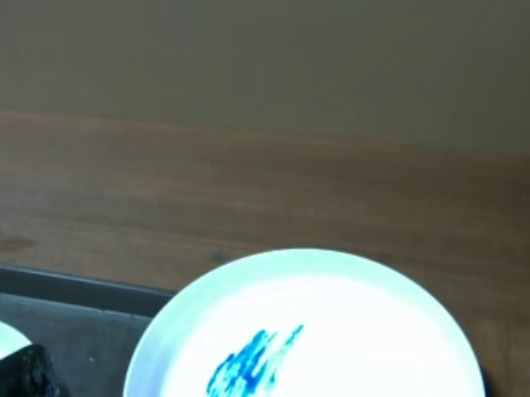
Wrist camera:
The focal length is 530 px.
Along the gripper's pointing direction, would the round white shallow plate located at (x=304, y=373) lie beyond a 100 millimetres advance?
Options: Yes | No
Yes
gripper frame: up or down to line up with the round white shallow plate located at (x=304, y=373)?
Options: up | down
down
